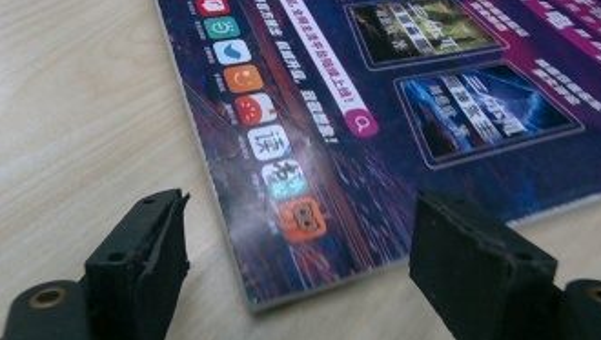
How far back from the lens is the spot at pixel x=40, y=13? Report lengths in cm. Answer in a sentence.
The estimated depth of the spot at pixel x=40, y=13 from the camera is 16.6 cm.
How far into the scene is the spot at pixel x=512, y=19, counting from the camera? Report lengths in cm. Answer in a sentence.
The spot at pixel x=512, y=19 sits 19.6 cm from the camera.
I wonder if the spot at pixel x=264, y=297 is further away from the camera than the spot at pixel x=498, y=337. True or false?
true
